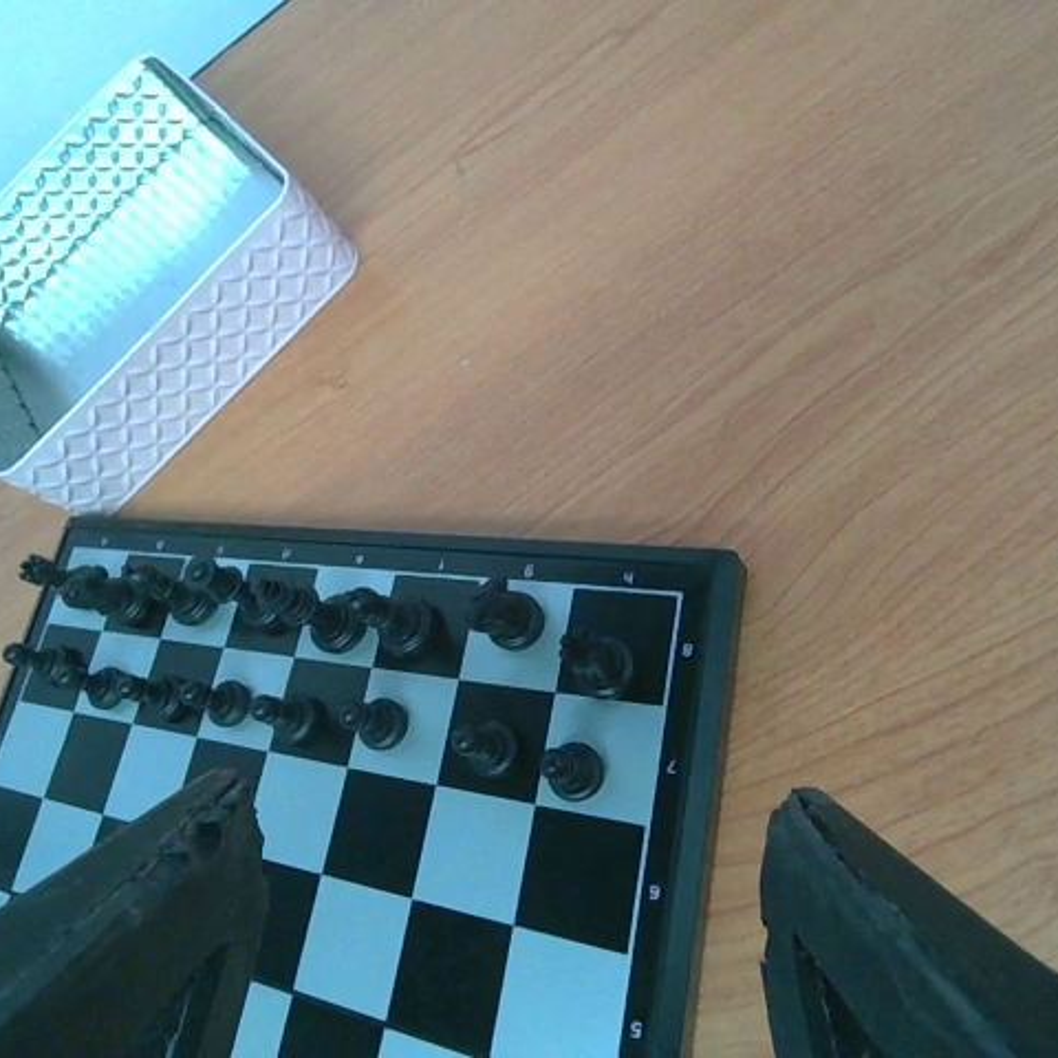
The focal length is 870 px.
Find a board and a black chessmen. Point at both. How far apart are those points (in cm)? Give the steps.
Board: pixel (461, 913), depth ≈ 23.4 cm
Black chessmen: pixel (505, 616), depth ≈ 24.5 cm
Difference across the image ≈ 8.1 cm
Depth difference = 24.5 - 23.4 = 1.1 cm
Straight-line distance = √(difference across the image² + depth difference²) = √(8.1² + 1.1²) = 8.2 cm
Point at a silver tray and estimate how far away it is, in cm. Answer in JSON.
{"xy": [153, 254], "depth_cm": 43.8}
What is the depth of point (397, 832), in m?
0.251
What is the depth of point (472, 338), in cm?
33.2
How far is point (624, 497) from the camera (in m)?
0.281
